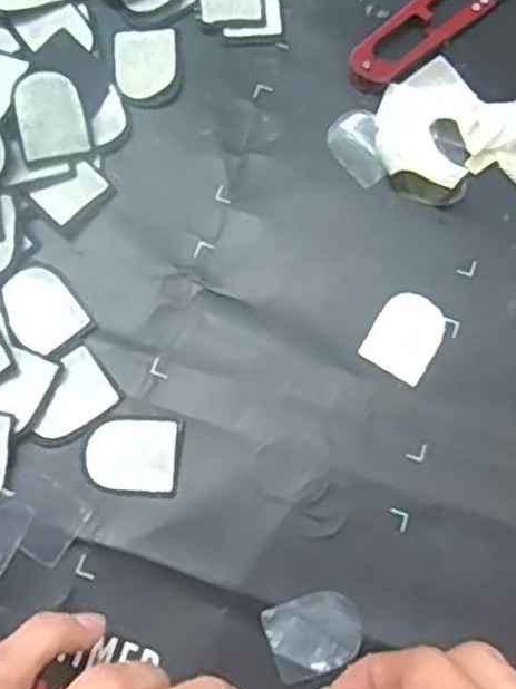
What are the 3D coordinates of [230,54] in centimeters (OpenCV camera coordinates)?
(-1.1, -11.6, 32.6)

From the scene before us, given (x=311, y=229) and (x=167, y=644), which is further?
(x=311, y=229)

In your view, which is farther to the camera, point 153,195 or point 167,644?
point 153,195

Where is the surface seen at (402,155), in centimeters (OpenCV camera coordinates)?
(5.5, -7.2, 31.4)

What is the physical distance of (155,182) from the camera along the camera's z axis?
31.2 centimetres

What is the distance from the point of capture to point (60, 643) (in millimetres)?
249

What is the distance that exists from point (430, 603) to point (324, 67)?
0.204 m

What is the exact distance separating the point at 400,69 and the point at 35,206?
15.0cm

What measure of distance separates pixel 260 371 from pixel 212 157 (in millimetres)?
85

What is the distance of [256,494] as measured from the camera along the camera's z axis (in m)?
0.289

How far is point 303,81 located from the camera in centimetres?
32.6

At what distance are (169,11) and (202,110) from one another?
4.5 cm

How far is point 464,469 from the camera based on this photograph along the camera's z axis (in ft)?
0.965

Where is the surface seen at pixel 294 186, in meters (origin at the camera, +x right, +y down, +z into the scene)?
(0.014, -0.061, 0.315)

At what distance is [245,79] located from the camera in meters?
0.325

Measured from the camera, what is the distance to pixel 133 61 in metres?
0.320

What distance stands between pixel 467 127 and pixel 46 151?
157mm

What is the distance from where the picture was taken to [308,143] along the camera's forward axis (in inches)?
12.56

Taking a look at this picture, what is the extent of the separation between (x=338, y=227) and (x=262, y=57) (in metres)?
0.079

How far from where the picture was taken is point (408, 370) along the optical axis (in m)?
0.300
